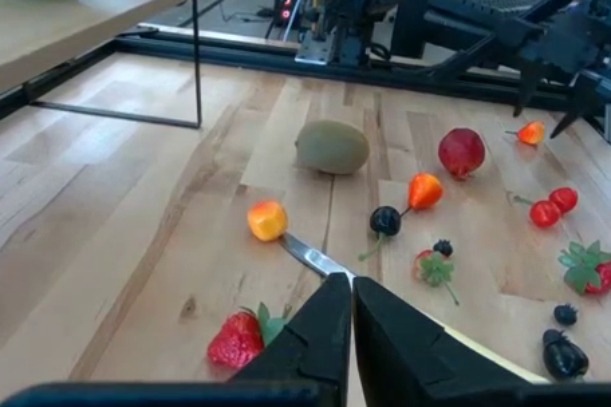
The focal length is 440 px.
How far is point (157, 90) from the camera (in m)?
0.565
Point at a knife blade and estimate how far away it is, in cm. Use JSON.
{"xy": [315, 260], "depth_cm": 32.5}
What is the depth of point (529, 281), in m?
0.336
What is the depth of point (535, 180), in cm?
47.6
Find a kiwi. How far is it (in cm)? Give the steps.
Position in the image: (332, 150)
Opposite edges: (296, 147), (367, 147)
Span in the image = 367 - 296 = 71 px
Real span ≈ 7.0 cm
Distance from the camera = focal length · real span / span in the image = 440 · 7.0 / 71 = 43.4 cm
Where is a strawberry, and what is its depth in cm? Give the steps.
Position in the image: (592, 267)
Opposite edges: (586, 293), (589, 246)
Span in the image = √((589 - 586)² + (293 - 246)²) = 47 px
Real span ≈ 3.5 cm
Distance from the camera = focal length · real span / span in the image = 440 · 3.5 / 47 = 32.8 cm
